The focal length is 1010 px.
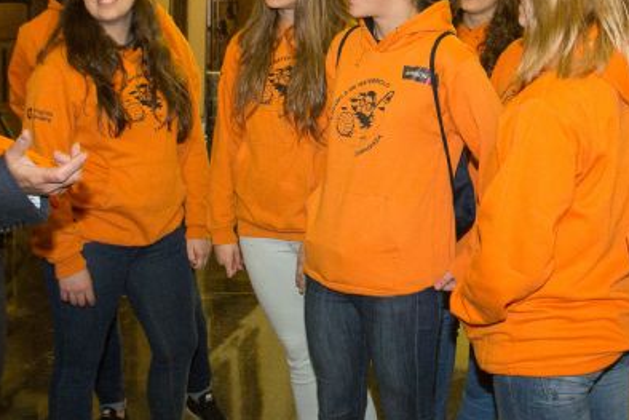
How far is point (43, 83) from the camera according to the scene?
2.80 m

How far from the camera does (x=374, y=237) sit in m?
2.36

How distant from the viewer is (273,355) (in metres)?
4.64

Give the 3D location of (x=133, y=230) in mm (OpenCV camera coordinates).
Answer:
(-525, 60, 2895)

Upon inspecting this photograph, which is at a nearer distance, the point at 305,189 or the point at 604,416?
the point at 604,416

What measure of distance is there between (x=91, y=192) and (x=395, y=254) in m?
0.98

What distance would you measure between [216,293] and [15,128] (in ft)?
8.36

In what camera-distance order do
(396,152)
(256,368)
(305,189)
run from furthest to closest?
1. (256,368)
2. (305,189)
3. (396,152)

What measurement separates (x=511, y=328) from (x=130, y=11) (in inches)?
62.0

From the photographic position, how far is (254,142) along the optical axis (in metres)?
3.02

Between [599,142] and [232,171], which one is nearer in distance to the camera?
[599,142]

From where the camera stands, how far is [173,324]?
304 centimetres

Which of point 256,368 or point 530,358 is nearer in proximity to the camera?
point 530,358

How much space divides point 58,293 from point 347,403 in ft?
3.04

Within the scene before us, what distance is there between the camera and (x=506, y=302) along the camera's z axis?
6.43 feet

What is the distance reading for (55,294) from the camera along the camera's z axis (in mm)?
2886

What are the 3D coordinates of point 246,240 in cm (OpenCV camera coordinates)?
(-20, 9, 298)

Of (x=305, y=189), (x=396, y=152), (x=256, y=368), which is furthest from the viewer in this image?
(x=256, y=368)

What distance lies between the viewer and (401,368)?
2422 millimetres

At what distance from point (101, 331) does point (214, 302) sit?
267 centimetres

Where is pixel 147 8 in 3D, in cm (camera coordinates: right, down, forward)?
(-51, -61, 301)

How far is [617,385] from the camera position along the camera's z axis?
85.1 inches

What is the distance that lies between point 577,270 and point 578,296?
51 mm
